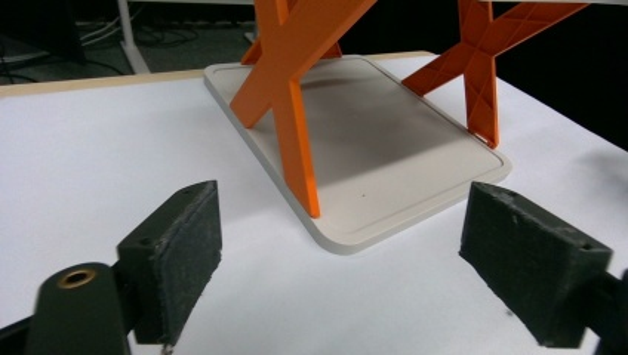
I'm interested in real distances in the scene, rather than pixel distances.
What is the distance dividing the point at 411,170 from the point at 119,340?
27.2 cm

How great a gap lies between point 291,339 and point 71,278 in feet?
0.447

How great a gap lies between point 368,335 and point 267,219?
9.9cm

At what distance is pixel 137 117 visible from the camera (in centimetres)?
28.1

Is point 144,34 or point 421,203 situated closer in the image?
point 421,203

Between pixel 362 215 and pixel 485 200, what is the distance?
153 mm

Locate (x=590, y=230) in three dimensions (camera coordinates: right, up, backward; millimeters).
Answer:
(257, -48, -296)

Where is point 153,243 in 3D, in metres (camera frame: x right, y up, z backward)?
(-0.032, -0.013, -0.064)

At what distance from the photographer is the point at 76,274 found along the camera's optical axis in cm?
6.0

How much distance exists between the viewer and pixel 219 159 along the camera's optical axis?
0.264 meters

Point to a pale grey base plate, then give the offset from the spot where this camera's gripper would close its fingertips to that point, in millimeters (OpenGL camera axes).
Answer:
(400, 148), offset (74, 36, -198)

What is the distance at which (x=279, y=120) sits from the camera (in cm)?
22.3

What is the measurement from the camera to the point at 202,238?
3.27 inches

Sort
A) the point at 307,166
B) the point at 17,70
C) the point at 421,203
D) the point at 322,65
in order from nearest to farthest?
the point at 307,166 < the point at 421,203 < the point at 322,65 < the point at 17,70

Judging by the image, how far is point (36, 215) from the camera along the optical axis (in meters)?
0.196

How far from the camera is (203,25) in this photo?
212.3cm

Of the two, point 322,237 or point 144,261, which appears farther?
point 322,237

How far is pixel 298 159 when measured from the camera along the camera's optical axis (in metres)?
0.215
